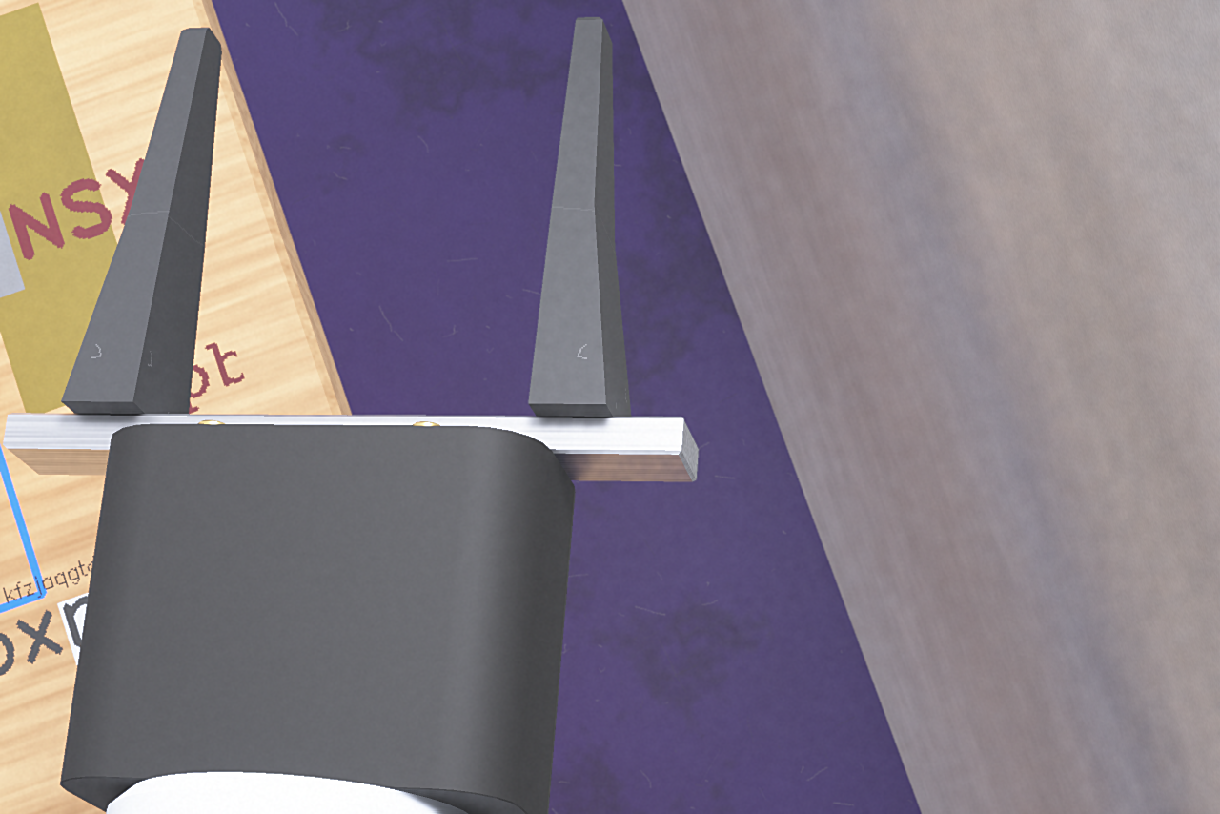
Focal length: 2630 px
> Is the point at [558, 812] further back in the scene than the point at [514, 439]?
(A) No
(B) Yes
B
> Is the point at [457, 143] further back in the scene than the point at [367, 630]?
(A) No
(B) Yes
B
> Is the point at [392, 785] further back in the scene than the point at [983, 436]?
(A) No
(B) Yes
A
> distance from camera to the point at [172, 455]?
(A) 0.210 m
(B) 0.397 m
(C) 0.750 m
B
> From the point at [367, 630], how far is the point at [514, 439]?
(A) 0.036 m
(B) 0.023 m
(C) 0.015 m
A
> distance from the point at [983, 436] to the point at [172, 455]?
(A) 0.167 m
(B) 0.310 m
B
> Distance between the point at [392, 785] and the point at [457, 143] please
(A) 1.051 m
(B) 0.519 m
(C) 0.738 m
(D) 0.365 m
A
